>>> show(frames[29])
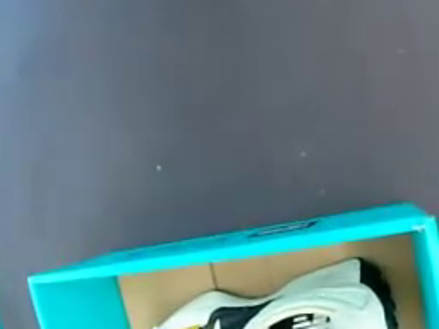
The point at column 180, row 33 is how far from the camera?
42.7 centimeters from the camera.
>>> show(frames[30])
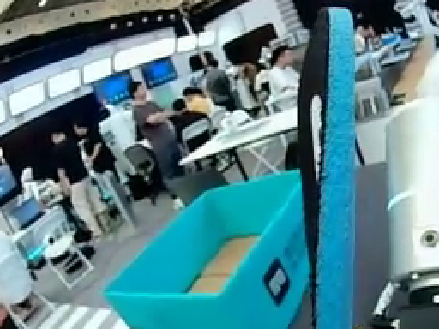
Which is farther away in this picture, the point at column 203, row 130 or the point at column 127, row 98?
The point at column 127, row 98 is further away.
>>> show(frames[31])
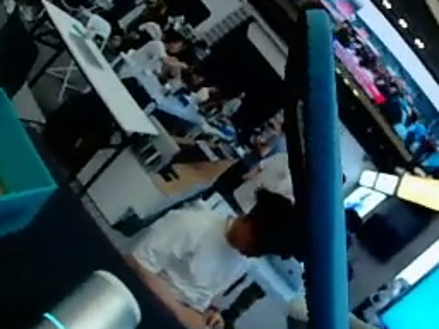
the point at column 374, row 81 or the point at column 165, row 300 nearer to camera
Pretty sure it's the point at column 165, row 300.
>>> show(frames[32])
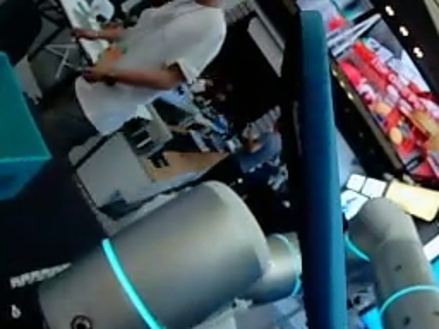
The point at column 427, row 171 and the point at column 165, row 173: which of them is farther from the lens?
The farther one is the point at column 427, row 171.
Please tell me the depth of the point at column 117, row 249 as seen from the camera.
The depth is 25.4 centimeters.
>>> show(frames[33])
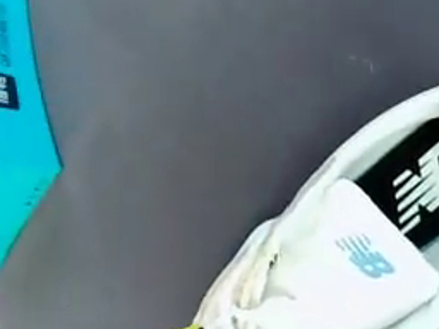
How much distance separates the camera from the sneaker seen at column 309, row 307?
I'd estimate 15.8 centimeters.
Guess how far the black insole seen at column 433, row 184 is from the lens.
That's 17.5 centimeters.
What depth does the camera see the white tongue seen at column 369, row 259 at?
The camera is 13.8 centimeters from the white tongue seen at column 369, row 259.
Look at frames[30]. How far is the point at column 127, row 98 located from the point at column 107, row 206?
It comes to 276.4 centimeters.
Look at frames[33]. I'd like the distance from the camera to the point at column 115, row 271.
Somewhere near 33.7 centimeters.
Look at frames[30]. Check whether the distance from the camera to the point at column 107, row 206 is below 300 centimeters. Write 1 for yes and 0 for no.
0
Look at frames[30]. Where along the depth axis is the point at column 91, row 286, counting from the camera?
The depth is 343.9 centimeters.
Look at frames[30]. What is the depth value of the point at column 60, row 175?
Approximately 445.9 centimeters.
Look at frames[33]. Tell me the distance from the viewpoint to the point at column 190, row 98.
Its depth is about 30.7 centimeters.
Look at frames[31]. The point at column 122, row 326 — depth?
That's 43.2 centimeters.
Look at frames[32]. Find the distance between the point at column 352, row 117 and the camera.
Roughly 614.7 centimeters.
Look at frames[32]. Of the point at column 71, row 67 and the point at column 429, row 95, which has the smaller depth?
The point at column 71, row 67, it seems.
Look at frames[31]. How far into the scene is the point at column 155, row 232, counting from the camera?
Estimated at 138.6 centimeters.
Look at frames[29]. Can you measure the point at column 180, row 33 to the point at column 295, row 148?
Just about 20.6 centimeters.
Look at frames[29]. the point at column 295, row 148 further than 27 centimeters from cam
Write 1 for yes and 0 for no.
1
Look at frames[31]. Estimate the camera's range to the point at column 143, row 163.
I'd estimate 262.7 centimeters.
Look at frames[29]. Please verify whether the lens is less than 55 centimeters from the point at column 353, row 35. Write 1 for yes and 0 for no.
1
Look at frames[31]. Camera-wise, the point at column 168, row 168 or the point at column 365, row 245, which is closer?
The point at column 168, row 168.
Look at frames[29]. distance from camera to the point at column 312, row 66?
Roughly 35.4 centimeters.
